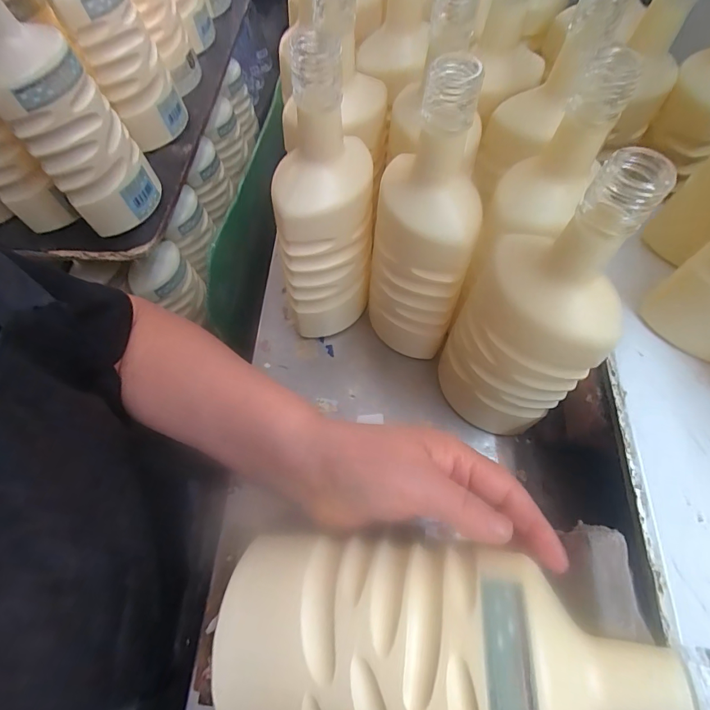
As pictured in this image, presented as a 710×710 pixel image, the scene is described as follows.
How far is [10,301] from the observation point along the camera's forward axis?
0.218 m

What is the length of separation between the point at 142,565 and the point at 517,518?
239 millimetres

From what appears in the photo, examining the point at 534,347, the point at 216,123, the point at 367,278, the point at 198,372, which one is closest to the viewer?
the point at 534,347

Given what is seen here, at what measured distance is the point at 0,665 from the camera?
17.9cm

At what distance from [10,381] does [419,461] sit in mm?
223

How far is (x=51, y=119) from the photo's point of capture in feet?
1.159

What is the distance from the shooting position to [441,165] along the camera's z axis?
0.278 meters

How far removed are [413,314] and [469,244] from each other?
0.308 feet

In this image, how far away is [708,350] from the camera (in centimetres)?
27.6

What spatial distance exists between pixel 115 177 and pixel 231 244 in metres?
0.151

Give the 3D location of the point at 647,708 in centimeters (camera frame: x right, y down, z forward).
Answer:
(12.4, 14.9, 17.0)

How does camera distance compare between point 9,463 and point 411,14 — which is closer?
point 9,463

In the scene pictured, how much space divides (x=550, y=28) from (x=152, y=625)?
0.657 meters

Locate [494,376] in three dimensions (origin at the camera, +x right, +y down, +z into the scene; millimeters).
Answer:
(106, 16, 305)

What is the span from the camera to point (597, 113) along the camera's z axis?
241 mm

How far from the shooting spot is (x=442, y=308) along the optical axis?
338 mm

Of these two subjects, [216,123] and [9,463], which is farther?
[216,123]

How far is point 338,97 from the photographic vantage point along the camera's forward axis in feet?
0.817

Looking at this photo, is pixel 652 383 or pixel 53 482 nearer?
pixel 53 482

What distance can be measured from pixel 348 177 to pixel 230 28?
0.551m

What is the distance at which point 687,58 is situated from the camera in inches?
14.20

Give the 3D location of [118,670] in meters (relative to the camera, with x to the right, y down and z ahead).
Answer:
(-0.133, 0.178, 0.226)

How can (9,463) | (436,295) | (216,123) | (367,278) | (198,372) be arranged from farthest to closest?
(216,123) → (367,278) → (436,295) → (198,372) → (9,463)
